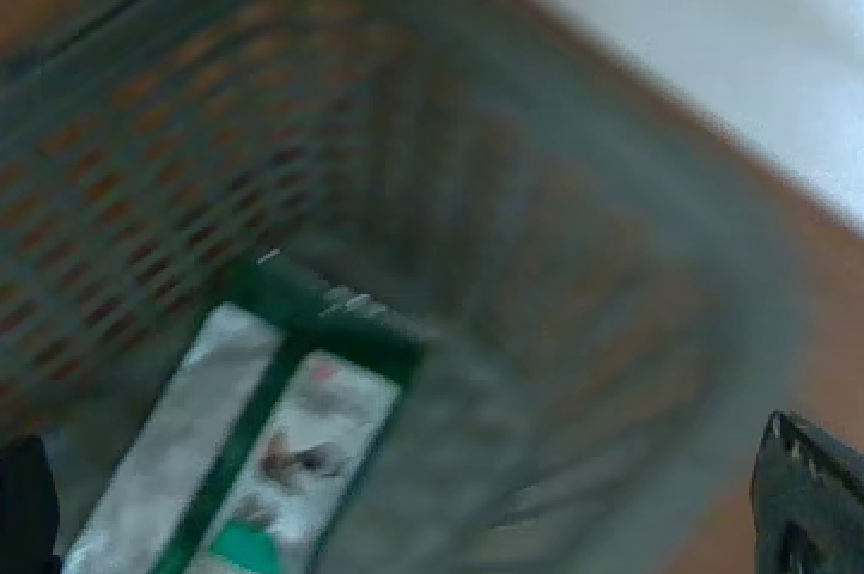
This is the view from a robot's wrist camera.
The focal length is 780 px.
- end effector lateral offset to the gray basket at (293, 99): left 2 inches
- the gray basket at (293, 99) forward distance from tips along the approach axis: 14 inches
